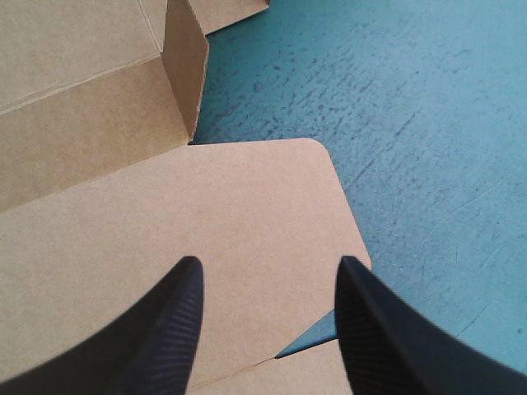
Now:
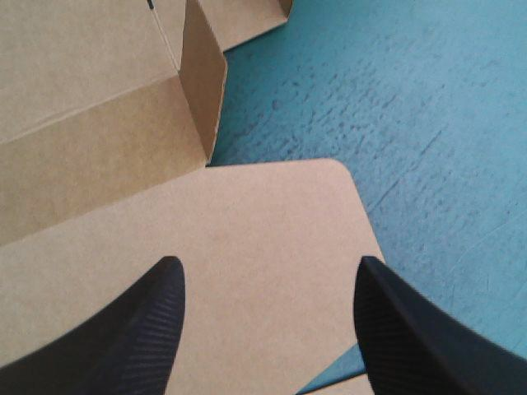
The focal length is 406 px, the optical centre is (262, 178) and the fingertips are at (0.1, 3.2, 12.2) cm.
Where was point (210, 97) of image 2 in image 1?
[192, 79]
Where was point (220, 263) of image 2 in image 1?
[202, 236]
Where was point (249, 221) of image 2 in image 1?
[230, 197]
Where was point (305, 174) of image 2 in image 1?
[285, 152]
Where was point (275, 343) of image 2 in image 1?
[256, 310]
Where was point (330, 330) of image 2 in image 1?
[308, 297]
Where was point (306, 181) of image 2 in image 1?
[286, 159]
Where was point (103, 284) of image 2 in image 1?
[87, 255]
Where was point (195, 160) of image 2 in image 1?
[177, 138]
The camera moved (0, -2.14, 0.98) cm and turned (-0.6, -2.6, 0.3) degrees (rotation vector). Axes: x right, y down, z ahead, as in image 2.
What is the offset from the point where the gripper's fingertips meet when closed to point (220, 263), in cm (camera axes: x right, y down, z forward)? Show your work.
Same point in image 1: (202, 236)
Lens distortion: small
Without the rotation = (202, 236) rotated by (0.6, 2.6, -0.3) degrees = (221, 232)
Shift in y = 232 - 263 = -31 px
Pixels from centre = 232 - 178 = 54 px
Depth = (focal length * move down - pixels from centre * move ahead) / shift = (406 * (-2.14) - 54 * 0.98) / (-31) = (-868.84 - 52.92) / (-31) = -921.76 / (-31) = 29.7 cm
Right of the camera = (x - centre x) * depth / focal length = (220 - 262) * 29.7 / 406 = -3.1 cm
Down from the camera = (y - centre y) * depth / focal length = (263 - 178) * 29.7 / 406 = 6.2 cm
Offset = (right, down, depth) - fingertips = (-3.1, 6.2, 29.7) - (0.1, 3.2, 12.2) = (-3.2, 3.0, 17.5) cm
Between the fingers? no
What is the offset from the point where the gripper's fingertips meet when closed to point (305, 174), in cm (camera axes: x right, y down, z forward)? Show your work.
Same point in image 1: (285, 152)
Lens distortion: small
Without the rotation = (285, 152) rotated by (0.6, 2.6, -0.3) degrees = (303, 147)
Shift in y = 147 - 174 = -27 px
Pixels from centre = 147 - 178 = -31 px
Depth = (focal length * move down - pixels from centre * move ahead) / shift = (406 * (-2.14) - (-31) * 0.98) / (-27) = (-868.84 - (-30.38)) / (-27) = -838.46 / (-27) = 31.1 cm
Right of the camera = (x - centre x) * depth / focal length = (305 - 262) * 31.1 / 406 = 3.3 cm
Down from the camera = (y - centre y) * depth / focal length = (174 - 178) * 31.1 / 406 = -0.3 cm
Offset = (right, down, depth) - fingertips = (3.3, -0.3, 31.1) - (0.1, 3.2, 12.2) = (3.2, -3.5, 18.9) cm
Between the fingers? no
